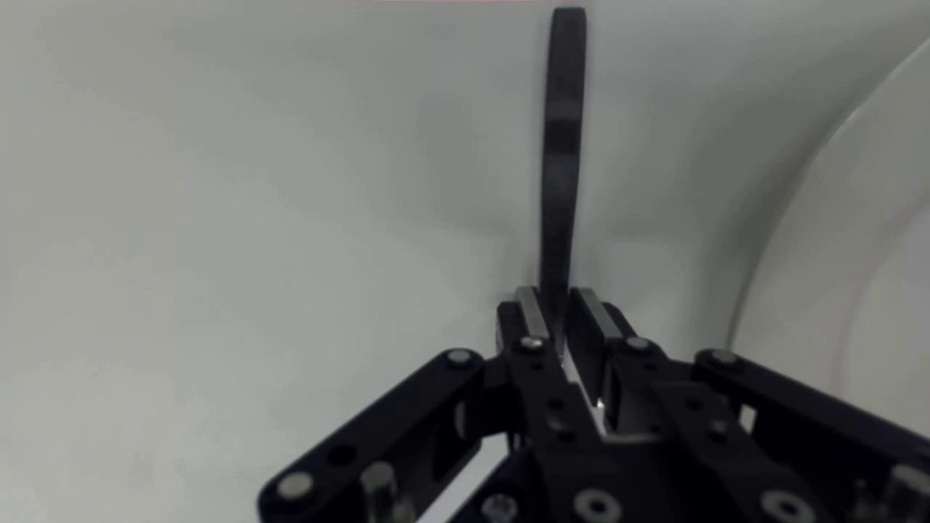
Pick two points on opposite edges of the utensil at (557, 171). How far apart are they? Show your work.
Physical size ≈ 1.2 cm
Opposite edges: (541, 171), (579, 173)
Size in pixels = √((579 - 541)² + (173 - 171)²) = 38 px
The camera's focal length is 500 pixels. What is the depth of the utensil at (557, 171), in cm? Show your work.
Depth = focal length × physical size / size in pixels = 500 × 1.2 / 38 = 15.8 cm
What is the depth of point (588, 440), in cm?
8.5
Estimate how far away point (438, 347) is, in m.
0.17
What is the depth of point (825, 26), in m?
0.15
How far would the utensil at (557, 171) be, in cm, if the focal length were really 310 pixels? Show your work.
Depth = focal length × physical size / size in pixels = 310 × 1.2 / 38 = 9.8 cm
